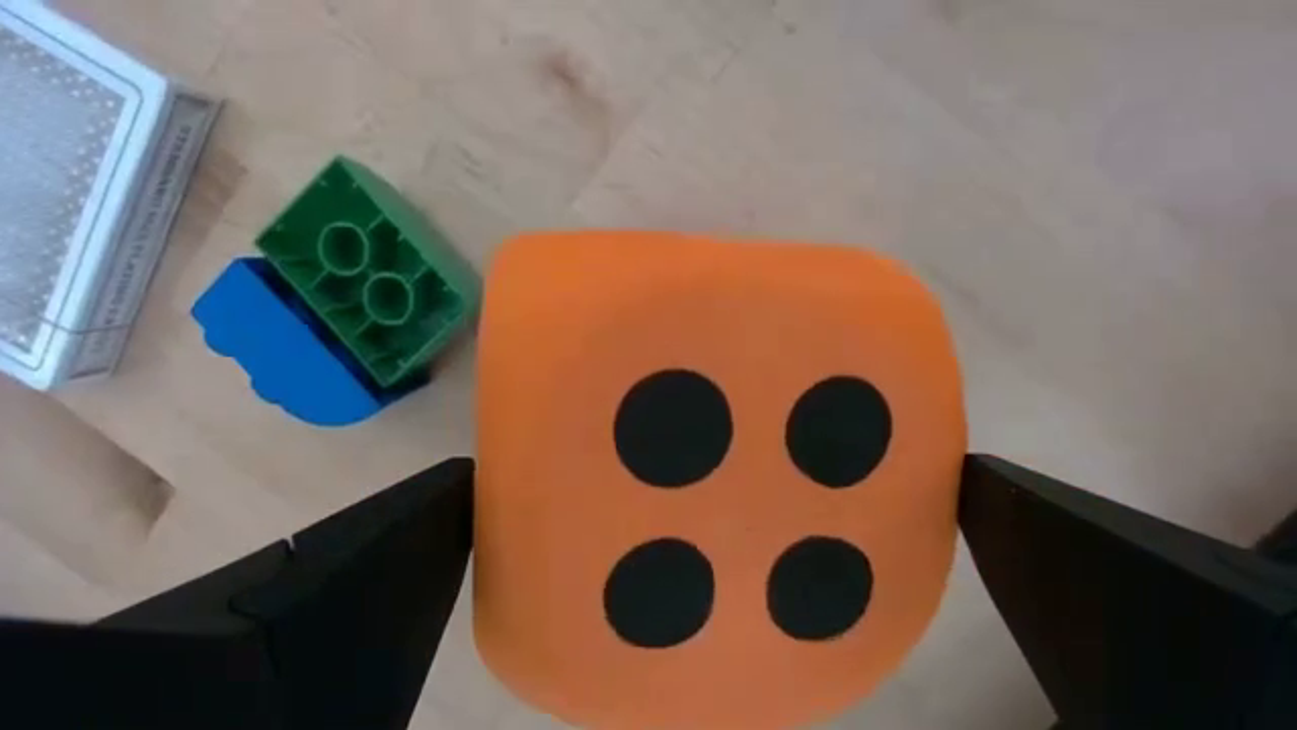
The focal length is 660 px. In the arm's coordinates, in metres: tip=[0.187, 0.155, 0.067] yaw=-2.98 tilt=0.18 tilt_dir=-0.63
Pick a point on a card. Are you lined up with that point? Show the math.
Card: at (71, 203)
Going straight down, the gripper lands at: (713, 479)
Offset right in the picture ~ -0.160 m
Offset up in the picture ~ 0.045 m
Picture right, in the arm's axes = (cos(yaw), sin(yaw)) = (cos(-2.98), sin(-2.98)) = (-0.987, -0.161)
Picture up, in the arm's axes = (-sin(yaw), cos(yaw)) = (0.161, -0.987)
Move = offset right * picture right + offset up * picture up = -0.160 * (-0.987, -0.161) + 0.045 * (0.161, -0.987) = (0.165, -0.019) m
Target = tip + move = (0.187, 0.155) + (0.165, -0.019) = (0.352, 0.136) m
Length of the move = sqrt(0.165**2 + (-0.019)**2) = 0.166 m
Lined up (within 0.02 m)? 0.166 >= 0.02, so no
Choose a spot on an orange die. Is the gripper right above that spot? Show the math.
Orange die: at (714, 497)
Going straight down, the gripper lands at: (713, 479)
Offset right in the picture ~ 0.001 m
Offset up in the picture ~ 0.007 m (measured parallel to the ground, though from here the point appears below the landing spot)
Picture right, in the arm's axes = (cos(yaw), sin(yaw)) = (cos(-2.98), sin(-2.98)) = (-0.987, -0.161)
Picture up, in the arm's axes = (-sin(yaw), cos(yaw)) = (0.161, -0.987)
Move = offset right * picture right + offset up * picture up = 0.001 * (-0.987, -0.161) + 0.007 * (0.161, -0.987) = (0.000, -0.007) m
Target = tip + move = (0.187, 0.155) + (0.000, -0.007) = (0.187, 0.148) m
Length of the move = sqrt(0.000**2 + (-0.007)**2) = 0.007 m
Lined up (within 0.02 m)? 0.007 < 0.02, so yes
